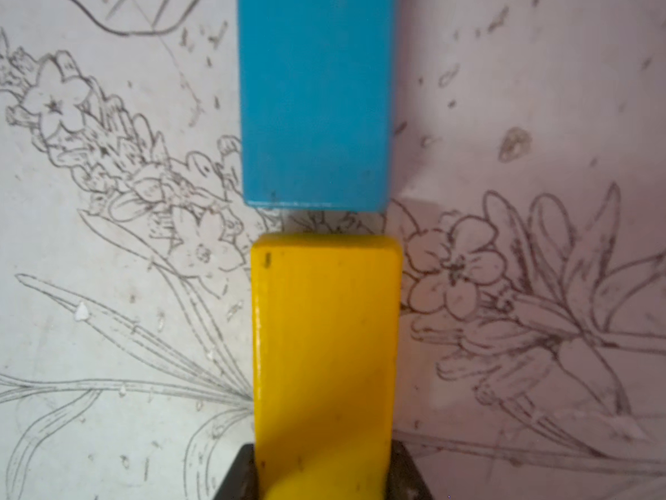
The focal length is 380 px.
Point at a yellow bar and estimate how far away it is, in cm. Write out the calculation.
Pixel: (324, 280)
Edge pixels: (254, 414), (392, 414)
Span in the image = 392 - 254 = 138 px
True span ≈ 2.9 cm
Depth = focal length × true span / span in the image = 380 × 2.9 / 138 = 8.0 cm
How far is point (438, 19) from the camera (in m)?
0.076
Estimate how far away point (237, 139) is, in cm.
9.1
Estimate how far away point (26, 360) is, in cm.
12.2
